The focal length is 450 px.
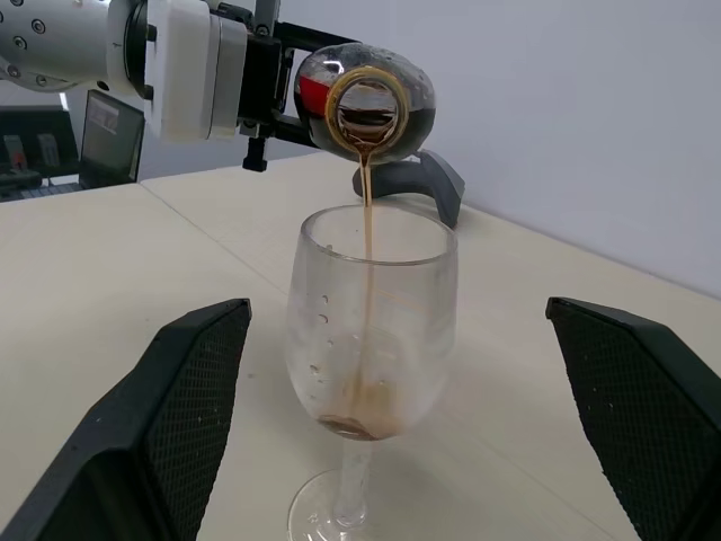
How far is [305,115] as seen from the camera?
170mm

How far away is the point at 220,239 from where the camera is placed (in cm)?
51.7

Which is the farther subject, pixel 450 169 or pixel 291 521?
pixel 450 169

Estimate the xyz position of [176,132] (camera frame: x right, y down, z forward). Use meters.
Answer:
(-0.072, -0.057, 0.181)

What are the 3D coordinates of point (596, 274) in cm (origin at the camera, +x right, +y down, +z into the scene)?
(29.8, 0.4, 53.3)

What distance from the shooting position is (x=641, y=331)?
7.4 cm

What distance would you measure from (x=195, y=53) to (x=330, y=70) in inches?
2.08

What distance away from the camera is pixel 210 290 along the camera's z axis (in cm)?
42.8

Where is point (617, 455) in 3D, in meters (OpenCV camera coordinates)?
(0.047, 0.032, 0.076)

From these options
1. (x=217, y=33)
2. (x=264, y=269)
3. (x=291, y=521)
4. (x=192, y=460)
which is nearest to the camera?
(x=192, y=460)

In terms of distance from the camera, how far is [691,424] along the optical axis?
0.061m

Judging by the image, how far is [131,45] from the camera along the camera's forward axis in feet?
0.640

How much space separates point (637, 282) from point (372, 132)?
489mm

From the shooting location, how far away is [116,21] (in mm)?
192

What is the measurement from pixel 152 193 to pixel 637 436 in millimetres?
659

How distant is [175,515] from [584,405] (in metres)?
0.077

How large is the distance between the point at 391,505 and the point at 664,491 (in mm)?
216

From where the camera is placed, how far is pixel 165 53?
165 millimetres

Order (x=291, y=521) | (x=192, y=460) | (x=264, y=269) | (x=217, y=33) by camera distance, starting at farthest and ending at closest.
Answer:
(x=264, y=269)
(x=291, y=521)
(x=217, y=33)
(x=192, y=460)

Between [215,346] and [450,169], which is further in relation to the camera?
[450,169]

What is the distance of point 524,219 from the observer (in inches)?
24.75

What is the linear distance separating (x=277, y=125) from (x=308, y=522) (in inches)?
8.17

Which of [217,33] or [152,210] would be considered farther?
[152,210]
